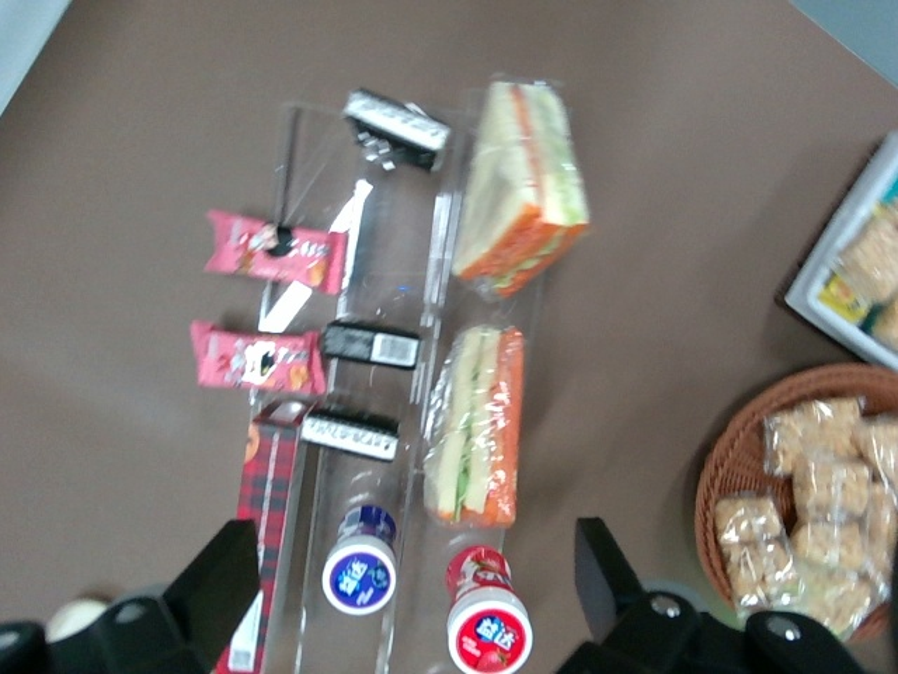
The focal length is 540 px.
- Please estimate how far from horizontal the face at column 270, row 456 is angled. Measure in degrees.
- Approx. 3°
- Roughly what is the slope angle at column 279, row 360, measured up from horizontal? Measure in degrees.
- Approx. 3°
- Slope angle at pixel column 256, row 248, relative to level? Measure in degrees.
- Approx. 1°
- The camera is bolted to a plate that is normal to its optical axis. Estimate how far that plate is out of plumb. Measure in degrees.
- Approx. 84°
